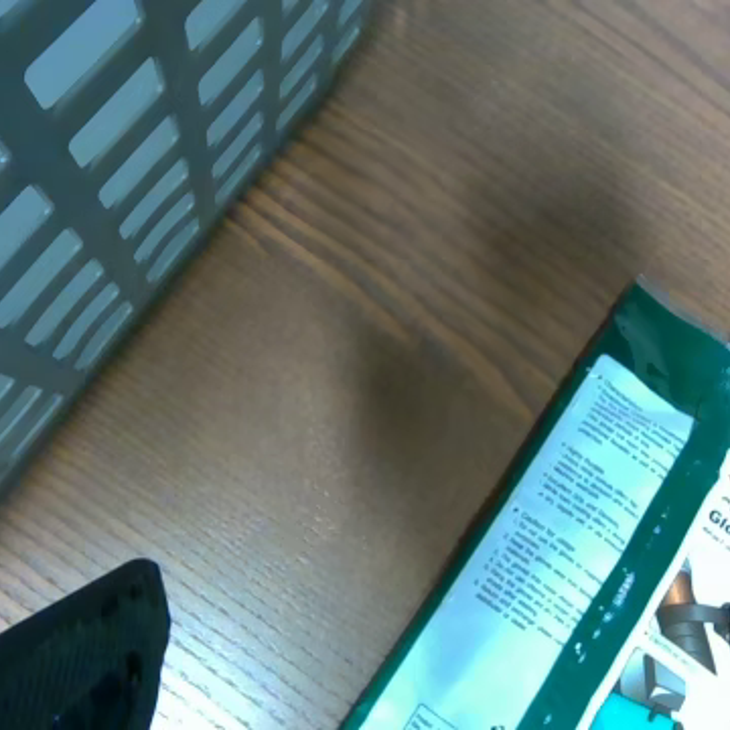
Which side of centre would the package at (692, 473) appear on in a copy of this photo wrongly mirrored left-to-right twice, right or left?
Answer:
Right
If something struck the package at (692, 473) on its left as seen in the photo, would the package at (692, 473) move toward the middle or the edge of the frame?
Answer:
The edge
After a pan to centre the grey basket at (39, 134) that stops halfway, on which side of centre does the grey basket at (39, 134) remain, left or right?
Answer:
Left
